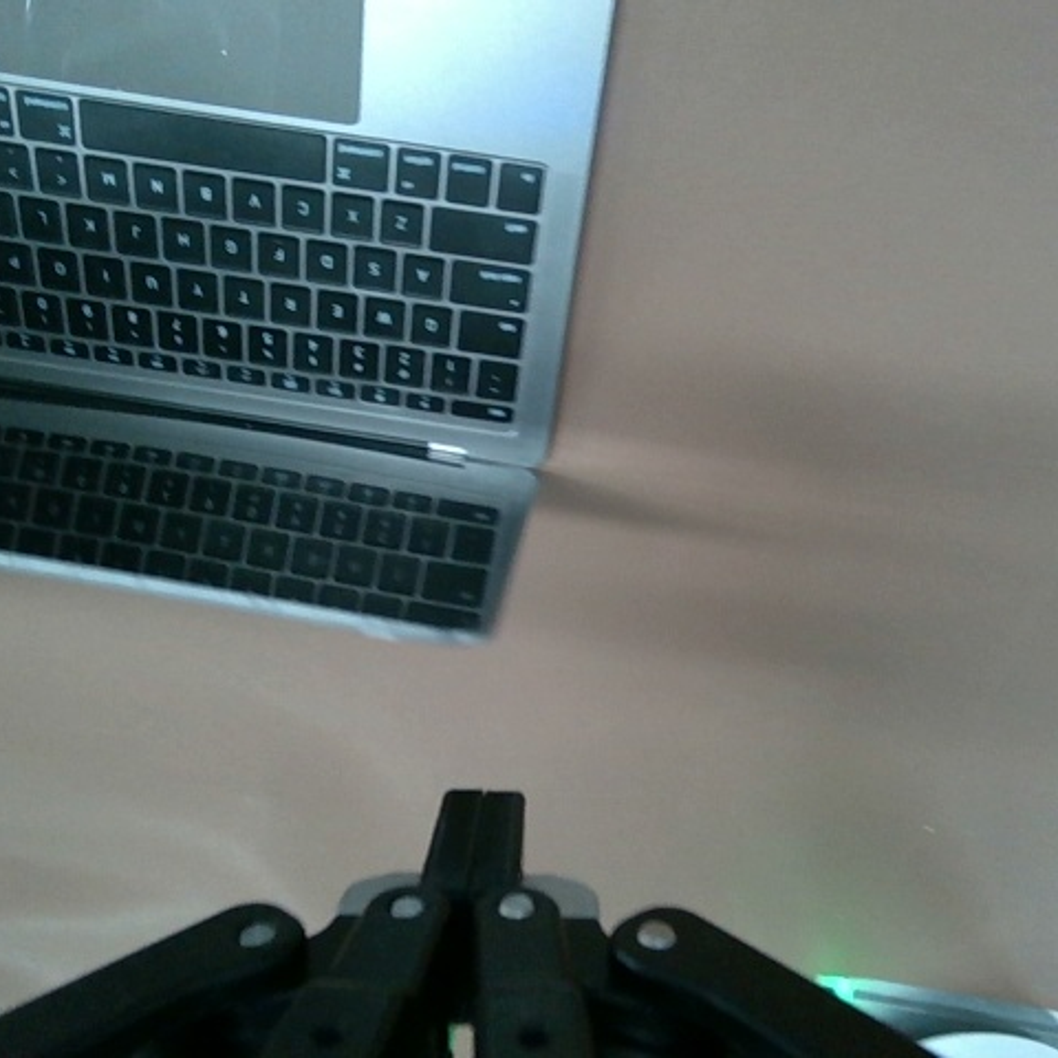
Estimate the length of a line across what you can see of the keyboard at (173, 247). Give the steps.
Real span: about 10.5 cm
Edge pixels: (154, 374), (193, 114)
Apparent span = sqrt((193 - 154)^2 + (374 - 114)^2) = 263 px
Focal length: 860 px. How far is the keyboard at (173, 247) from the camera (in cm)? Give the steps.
Distance from the camera = focal length * real span / apparent span = 860 * 10.5 / 263 = 34.3 cm
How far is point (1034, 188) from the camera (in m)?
0.311
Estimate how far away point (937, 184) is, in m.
0.312
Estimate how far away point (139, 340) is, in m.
0.354
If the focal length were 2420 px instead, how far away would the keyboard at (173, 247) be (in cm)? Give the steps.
Distance from the camera = focal length * real span / apparent span = 2420 * 10.5 / 263 = 96.6 cm
